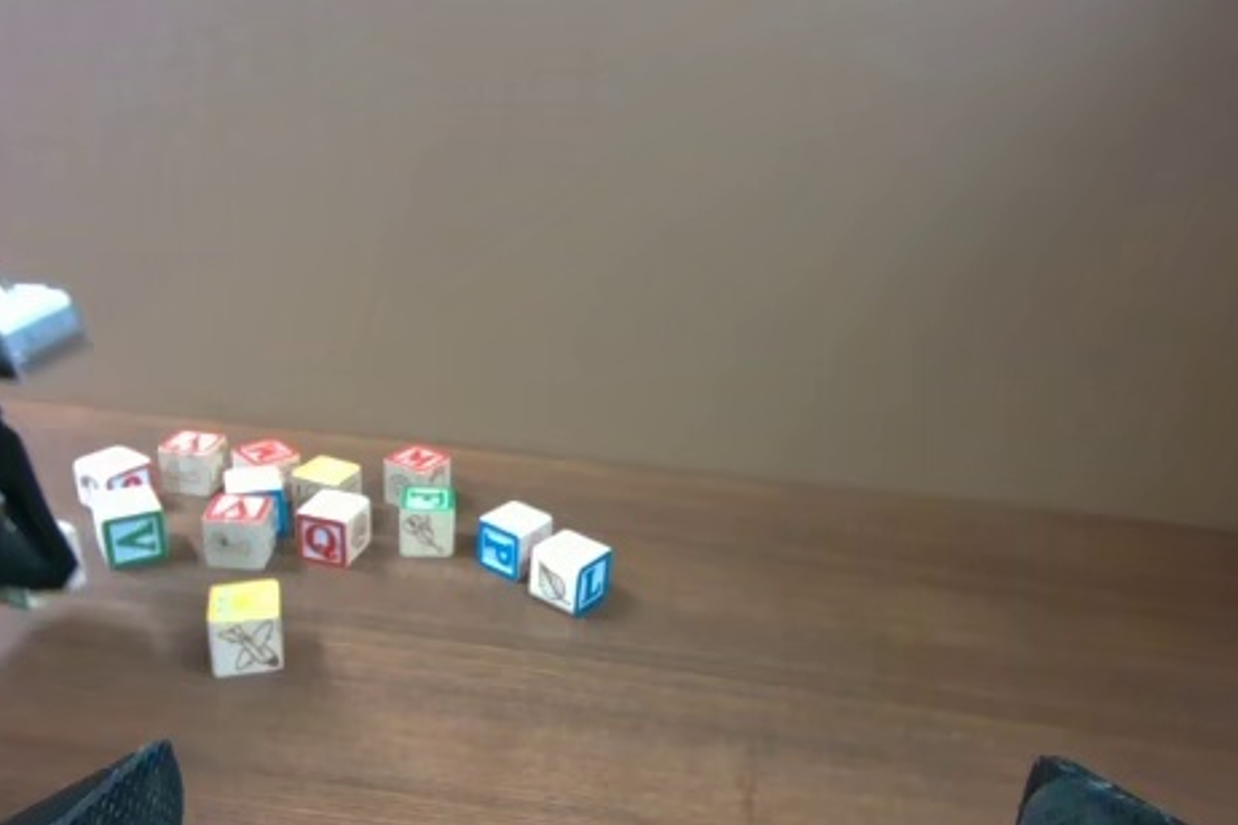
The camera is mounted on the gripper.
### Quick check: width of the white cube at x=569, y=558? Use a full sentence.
The white cube at x=569, y=558 has a width of 44 mm.

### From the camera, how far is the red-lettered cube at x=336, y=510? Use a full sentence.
The z-distance from the camera to the red-lettered cube at x=336, y=510 is 473 mm.

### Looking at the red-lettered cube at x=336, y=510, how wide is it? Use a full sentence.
The physical width of the red-lettered cube at x=336, y=510 comes out to 37 mm.

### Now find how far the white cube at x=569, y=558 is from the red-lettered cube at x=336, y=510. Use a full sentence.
The Euclidean distance from the red-lettered cube at x=336, y=510 to the white cube at x=569, y=558 measures 132 mm.

